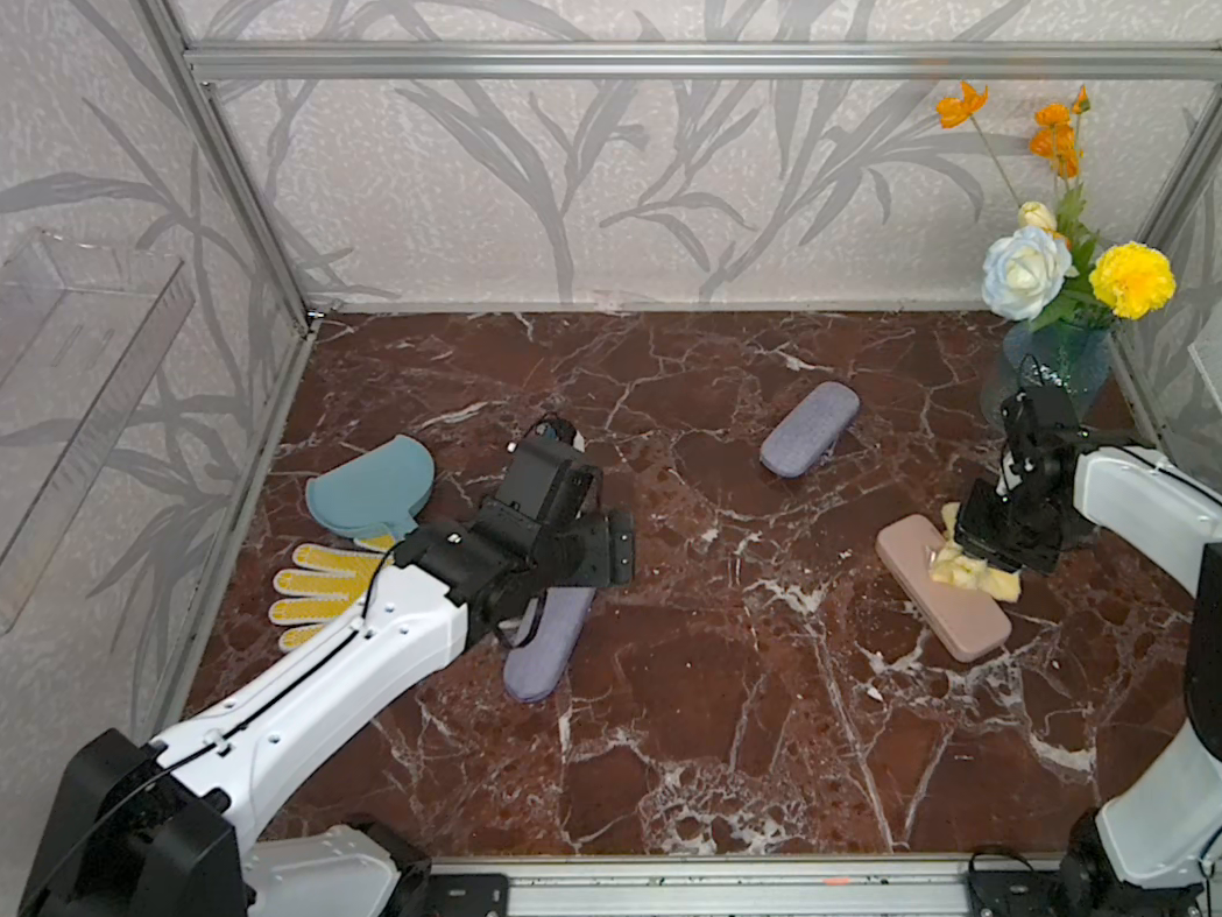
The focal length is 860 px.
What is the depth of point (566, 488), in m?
0.646
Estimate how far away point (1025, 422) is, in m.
0.793
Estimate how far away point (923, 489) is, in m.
1.042
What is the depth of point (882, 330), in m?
1.217
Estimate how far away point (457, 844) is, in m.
0.796
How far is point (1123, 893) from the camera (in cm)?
63.9
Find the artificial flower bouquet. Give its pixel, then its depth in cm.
(1111, 284), 84.1 cm
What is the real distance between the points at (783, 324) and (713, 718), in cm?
56.4
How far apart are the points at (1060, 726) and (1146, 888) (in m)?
0.228
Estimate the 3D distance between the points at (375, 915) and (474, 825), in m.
0.181
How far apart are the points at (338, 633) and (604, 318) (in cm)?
76.2
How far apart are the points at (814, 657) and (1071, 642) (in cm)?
27.9
